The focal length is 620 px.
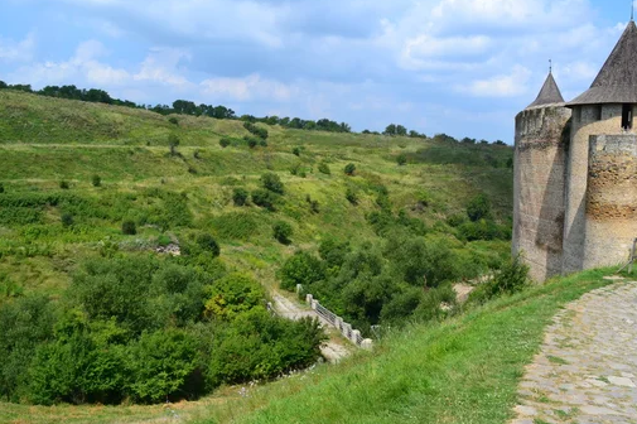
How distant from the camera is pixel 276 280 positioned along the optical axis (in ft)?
124

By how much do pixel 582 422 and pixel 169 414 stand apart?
9.07 meters

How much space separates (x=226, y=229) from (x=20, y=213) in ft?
44.6

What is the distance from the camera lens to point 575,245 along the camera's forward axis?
16068 mm

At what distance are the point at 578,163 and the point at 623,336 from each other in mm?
8980

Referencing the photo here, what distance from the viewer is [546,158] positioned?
18.0 meters

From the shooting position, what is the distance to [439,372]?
20.7ft

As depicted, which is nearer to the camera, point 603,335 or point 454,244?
point 603,335

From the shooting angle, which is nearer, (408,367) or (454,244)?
(408,367)

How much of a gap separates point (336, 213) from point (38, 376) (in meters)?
39.2

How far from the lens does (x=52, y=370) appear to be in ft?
56.1

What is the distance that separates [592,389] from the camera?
5.79m

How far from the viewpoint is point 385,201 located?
61.3 m

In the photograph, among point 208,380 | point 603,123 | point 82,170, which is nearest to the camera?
point 603,123

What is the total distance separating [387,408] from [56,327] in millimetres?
17142

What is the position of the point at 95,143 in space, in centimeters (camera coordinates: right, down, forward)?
(-2249, -692, 6249)

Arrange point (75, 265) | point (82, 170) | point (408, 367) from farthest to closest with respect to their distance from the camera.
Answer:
point (82, 170), point (75, 265), point (408, 367)

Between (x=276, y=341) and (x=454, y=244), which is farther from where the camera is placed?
(x=454, y=244)

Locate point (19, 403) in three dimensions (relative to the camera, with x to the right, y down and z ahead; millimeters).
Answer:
(-8352, 5340, 17190)

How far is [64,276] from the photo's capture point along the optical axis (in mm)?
30819

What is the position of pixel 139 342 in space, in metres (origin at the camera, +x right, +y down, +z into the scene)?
(-5.80, 4.23, 19.99)

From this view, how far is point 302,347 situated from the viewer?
22.2 m

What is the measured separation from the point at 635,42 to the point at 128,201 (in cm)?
3498
